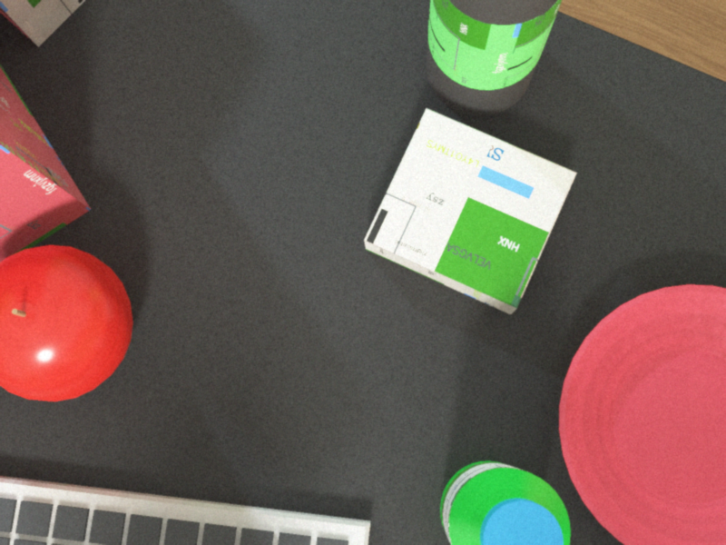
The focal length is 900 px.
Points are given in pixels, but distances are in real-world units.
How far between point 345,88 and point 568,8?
748 millimetres

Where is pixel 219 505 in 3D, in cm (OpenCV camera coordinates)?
(-7.3, 11.8, 45.8)

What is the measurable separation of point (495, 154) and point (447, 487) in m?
0.17

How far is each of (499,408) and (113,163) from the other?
25.1cm

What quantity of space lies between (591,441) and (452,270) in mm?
112

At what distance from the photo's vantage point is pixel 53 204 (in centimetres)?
46.6

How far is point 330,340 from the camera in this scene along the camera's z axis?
1.583ft

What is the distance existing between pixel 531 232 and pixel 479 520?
162mm

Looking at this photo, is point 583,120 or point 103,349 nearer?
point 103,349

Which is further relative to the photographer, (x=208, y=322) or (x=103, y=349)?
(x=208, y=322)

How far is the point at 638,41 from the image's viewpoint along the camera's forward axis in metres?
1.15

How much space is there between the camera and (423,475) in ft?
1.54

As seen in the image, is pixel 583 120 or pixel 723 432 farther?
pixel 583 120

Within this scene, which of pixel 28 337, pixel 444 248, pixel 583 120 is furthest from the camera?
pixel 583 120

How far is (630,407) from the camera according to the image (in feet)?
1.53

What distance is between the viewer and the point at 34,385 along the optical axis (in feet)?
1.40

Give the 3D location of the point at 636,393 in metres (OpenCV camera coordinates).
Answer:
(0.142, 0.063, 0.468)

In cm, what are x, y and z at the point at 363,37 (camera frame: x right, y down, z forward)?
(0.0, -13.3, 51.1)

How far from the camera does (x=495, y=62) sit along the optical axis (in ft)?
1.40

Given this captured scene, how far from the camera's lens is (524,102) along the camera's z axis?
19.72 inches

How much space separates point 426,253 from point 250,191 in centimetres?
10.8

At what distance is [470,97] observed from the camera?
1.558 ft

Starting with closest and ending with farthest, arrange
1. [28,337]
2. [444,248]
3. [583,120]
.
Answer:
[28,337], [444,248], [583,120]
